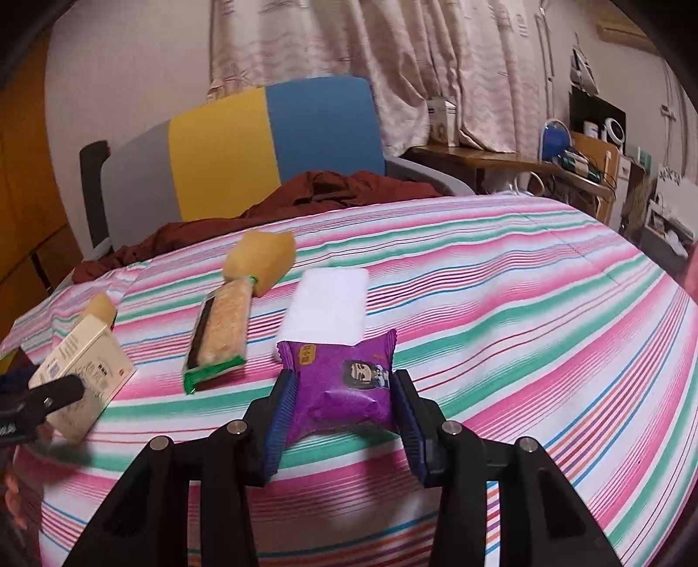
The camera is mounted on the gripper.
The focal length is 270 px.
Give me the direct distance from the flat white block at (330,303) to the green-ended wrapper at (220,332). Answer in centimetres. 8cm
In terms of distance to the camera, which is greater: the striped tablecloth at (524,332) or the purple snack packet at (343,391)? The striped tablecloth
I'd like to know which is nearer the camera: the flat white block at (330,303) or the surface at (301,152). The flat white block at (330,303)
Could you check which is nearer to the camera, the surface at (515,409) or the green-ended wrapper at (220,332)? The surface at (515,409)
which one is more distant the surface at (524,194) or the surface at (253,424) The surface at (524,194)
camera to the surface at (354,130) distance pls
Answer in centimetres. 80cm
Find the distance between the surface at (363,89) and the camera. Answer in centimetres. 75cm
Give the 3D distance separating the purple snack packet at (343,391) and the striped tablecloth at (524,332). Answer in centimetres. 15cm
